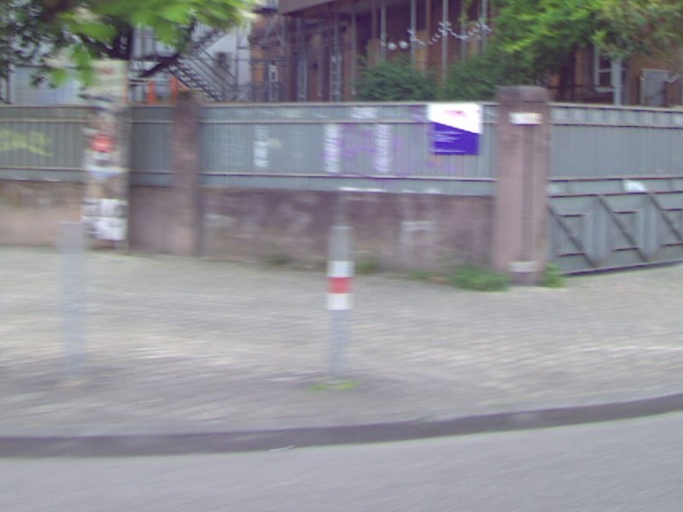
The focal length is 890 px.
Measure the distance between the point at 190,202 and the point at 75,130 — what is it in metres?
1.84

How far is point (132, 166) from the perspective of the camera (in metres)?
10.5

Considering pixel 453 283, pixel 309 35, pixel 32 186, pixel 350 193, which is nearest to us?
pixel 453 283

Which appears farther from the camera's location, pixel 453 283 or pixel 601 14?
pixel 601 14

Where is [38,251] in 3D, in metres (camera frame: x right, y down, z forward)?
(-3.54, -0.04, 10.26)

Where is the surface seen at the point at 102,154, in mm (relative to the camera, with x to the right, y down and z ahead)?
(-2783, -1134, 10167)

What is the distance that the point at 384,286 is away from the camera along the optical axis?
8794 mm

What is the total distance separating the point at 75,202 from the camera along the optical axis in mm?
10716

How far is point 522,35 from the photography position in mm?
18618

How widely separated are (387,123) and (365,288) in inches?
74.9

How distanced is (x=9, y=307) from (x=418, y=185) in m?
4.31

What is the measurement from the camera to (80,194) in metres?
10.7

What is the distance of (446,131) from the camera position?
9.35 metres

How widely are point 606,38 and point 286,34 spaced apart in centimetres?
2181

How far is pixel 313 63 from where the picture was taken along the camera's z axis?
3509 centimetres

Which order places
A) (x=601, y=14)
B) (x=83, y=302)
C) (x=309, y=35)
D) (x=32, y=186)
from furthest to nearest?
(x=309, y=35)
(x=601, y=14)
(x=32, y=186)
(x=83, y=302)

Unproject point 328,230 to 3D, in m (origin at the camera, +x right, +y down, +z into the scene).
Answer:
(-0.15, -0.27, 9.80)

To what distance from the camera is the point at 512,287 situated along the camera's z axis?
29.2ft

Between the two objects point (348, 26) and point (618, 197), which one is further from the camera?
point (348, 26)

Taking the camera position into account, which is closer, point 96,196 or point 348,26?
point 96,196

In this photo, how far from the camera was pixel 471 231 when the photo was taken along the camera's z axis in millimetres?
9333

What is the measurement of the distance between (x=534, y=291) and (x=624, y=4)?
25.7 ft

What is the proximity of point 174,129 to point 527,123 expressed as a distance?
394cm
